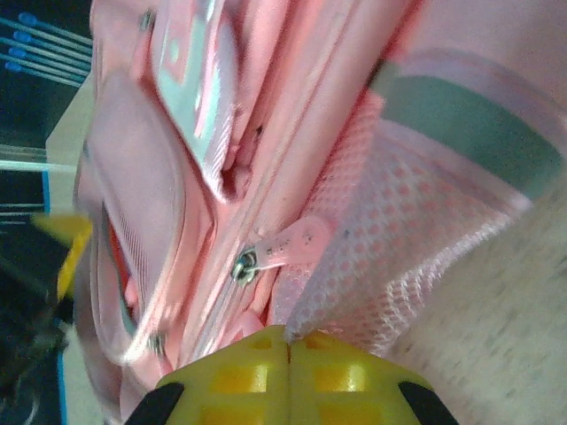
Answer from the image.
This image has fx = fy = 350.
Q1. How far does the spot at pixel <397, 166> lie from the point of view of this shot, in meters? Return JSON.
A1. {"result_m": 0.098}

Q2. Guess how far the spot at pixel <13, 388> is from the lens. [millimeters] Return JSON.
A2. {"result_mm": 254}

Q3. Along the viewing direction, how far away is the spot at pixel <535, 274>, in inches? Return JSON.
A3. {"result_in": 5.5}

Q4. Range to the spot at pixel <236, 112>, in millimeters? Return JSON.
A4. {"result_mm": 159}

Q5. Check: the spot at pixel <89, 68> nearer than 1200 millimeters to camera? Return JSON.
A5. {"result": true}

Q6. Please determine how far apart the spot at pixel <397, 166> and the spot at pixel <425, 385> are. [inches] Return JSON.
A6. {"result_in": 2.3}

